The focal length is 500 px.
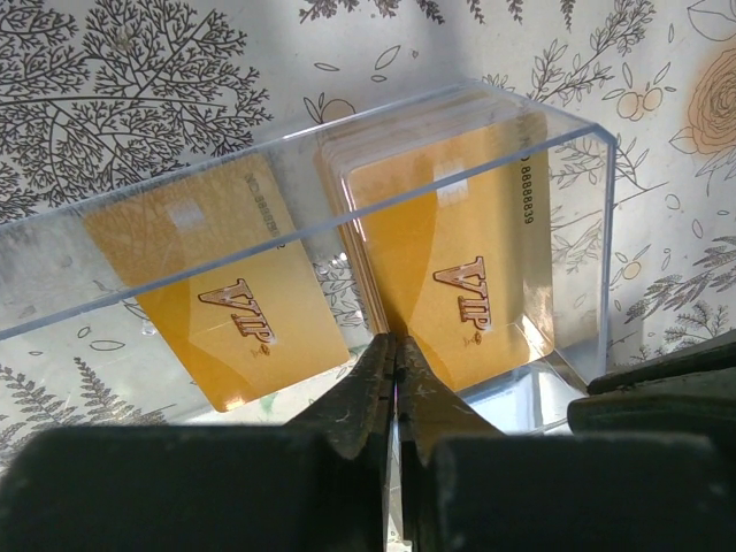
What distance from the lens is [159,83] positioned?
133 mm

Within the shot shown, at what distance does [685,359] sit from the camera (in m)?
0.110

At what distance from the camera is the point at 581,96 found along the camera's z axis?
16.4cm

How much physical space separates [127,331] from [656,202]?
20.7cm

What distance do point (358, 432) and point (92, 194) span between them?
11.2 cm

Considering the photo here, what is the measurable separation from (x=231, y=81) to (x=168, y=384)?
0.356 ft

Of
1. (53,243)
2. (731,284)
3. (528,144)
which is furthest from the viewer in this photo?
(731,284)

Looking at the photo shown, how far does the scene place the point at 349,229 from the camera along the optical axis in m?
0.125

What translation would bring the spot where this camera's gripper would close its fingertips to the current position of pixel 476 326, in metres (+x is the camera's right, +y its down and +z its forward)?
(0.025, -0.005, 0.001)

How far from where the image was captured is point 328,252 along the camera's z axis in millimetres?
170

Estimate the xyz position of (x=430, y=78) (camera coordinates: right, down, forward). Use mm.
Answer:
(19, -60, 150)

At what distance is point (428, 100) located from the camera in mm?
151

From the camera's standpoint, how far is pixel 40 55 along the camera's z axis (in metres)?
0.125

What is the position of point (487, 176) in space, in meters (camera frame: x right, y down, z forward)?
(0.030, -0.025, 0.122)

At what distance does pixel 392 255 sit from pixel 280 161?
0.046 metres

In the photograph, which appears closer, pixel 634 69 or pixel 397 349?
pixel 397 349

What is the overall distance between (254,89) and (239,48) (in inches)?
0.42

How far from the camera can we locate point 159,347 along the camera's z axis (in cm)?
17.4

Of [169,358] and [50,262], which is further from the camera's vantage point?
[169,358]

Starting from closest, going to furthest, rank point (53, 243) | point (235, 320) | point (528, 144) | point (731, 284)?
1. point (528, 144)
2. point (53, 243)
3. point (235, 320)
4. point (731, 284)

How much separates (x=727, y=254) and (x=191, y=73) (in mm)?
242

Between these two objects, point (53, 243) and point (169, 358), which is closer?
point (53, 243)

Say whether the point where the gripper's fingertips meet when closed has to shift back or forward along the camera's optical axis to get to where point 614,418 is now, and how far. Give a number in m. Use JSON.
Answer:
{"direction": "back", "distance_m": 0.037}

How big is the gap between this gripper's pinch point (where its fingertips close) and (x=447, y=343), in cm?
1.7

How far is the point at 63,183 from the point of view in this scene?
14.0 cm

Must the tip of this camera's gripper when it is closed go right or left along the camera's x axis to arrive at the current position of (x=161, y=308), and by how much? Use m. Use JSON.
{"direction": "left", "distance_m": 0.073}

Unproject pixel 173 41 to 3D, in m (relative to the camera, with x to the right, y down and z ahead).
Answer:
(-0.050, -0.060, 0.129)
